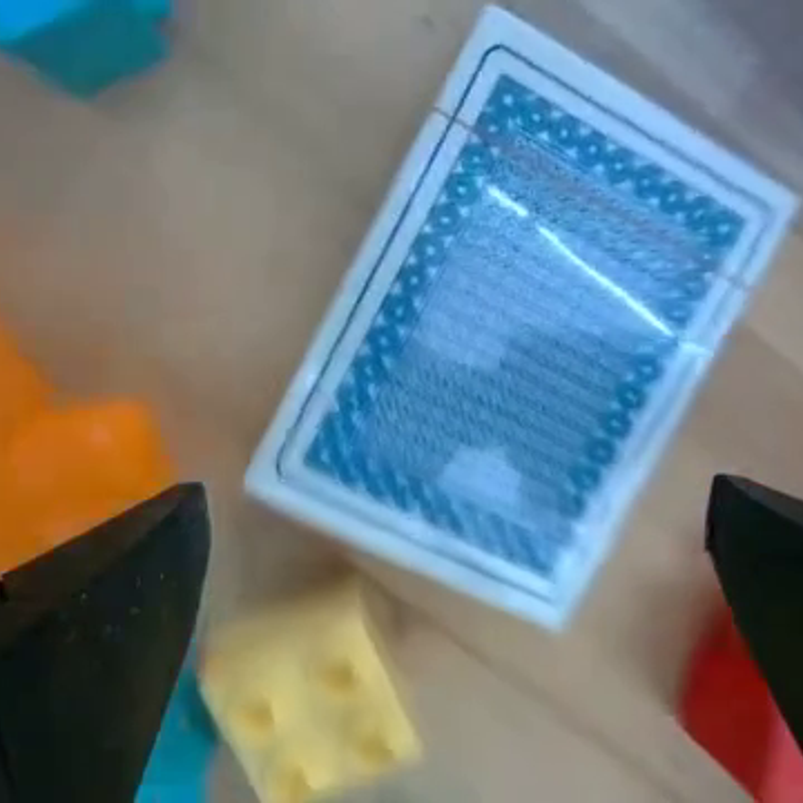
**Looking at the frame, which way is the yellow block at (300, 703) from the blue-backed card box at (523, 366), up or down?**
down

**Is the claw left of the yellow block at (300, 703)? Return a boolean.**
false

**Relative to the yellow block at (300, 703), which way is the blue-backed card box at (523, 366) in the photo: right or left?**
right

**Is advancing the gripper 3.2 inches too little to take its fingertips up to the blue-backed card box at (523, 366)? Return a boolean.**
false

